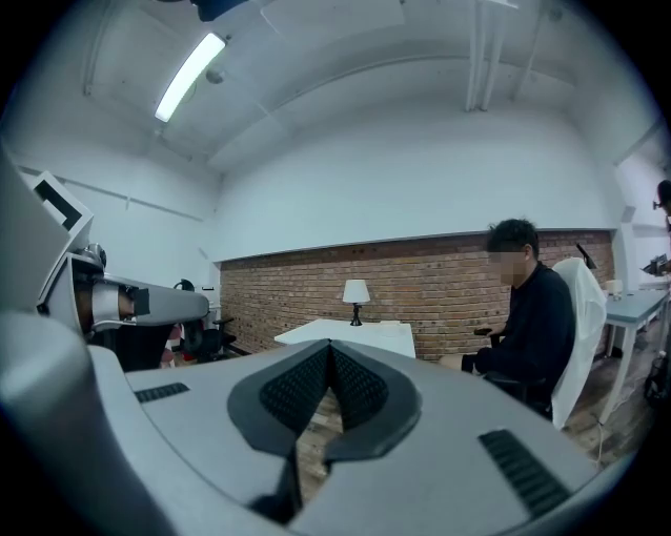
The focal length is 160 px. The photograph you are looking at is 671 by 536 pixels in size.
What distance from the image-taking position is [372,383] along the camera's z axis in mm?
68

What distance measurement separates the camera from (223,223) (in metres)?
2.178

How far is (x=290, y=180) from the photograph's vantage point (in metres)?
1.670

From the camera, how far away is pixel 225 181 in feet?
7.697

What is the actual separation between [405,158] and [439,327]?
1489 mm

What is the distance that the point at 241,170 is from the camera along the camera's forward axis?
2160 mm

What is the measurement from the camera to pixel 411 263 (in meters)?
1.250

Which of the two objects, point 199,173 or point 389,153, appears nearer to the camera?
point 389,153

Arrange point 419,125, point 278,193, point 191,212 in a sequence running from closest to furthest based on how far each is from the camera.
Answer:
1. point 419,125
2. point 278,193
3. point 191,212

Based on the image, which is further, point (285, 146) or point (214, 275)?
point (214, 275)

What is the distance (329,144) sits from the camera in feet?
4.955

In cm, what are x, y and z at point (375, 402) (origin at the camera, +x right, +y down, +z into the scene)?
(2.0, 6.6, 6.3)

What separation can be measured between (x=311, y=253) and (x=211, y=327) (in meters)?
1.850

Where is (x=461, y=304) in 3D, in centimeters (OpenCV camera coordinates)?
(100.1, 29.5, 106.2)

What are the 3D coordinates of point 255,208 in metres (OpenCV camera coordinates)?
(-1.058, -0.779, 1.877)

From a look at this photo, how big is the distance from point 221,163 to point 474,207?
3.597 metres

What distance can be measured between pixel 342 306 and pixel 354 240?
619mm

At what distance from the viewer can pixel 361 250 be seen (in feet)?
4.694

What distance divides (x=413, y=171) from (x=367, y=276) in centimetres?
101.3

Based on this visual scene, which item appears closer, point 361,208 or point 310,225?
point 361,208

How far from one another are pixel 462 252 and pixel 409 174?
78.7cm

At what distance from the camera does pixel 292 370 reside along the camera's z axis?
71 mm

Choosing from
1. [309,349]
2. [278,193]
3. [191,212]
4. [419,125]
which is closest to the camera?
[309,349]
